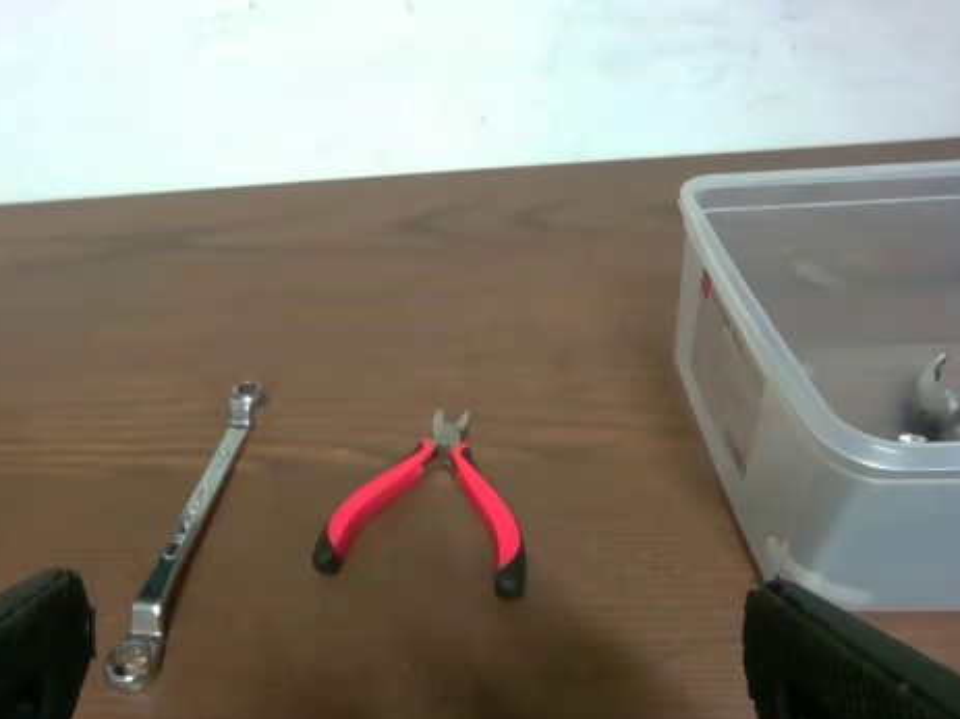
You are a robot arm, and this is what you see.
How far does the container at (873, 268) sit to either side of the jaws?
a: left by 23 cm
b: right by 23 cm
b
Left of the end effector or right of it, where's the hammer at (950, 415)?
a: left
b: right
b
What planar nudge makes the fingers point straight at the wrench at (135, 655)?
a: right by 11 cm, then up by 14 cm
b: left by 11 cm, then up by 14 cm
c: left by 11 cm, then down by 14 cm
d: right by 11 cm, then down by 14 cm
c
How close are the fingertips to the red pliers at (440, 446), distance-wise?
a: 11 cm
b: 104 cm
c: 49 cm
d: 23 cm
d
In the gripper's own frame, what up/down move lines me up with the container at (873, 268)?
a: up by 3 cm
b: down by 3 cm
b
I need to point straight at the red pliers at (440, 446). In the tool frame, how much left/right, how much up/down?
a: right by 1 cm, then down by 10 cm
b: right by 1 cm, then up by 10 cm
a
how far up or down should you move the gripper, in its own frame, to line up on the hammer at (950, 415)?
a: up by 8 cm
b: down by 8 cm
b
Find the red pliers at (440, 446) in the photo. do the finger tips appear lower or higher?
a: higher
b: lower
b
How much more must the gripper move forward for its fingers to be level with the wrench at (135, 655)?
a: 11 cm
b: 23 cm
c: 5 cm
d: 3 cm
a
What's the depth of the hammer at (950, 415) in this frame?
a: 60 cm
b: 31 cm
b
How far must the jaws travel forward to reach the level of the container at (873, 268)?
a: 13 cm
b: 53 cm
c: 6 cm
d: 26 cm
d
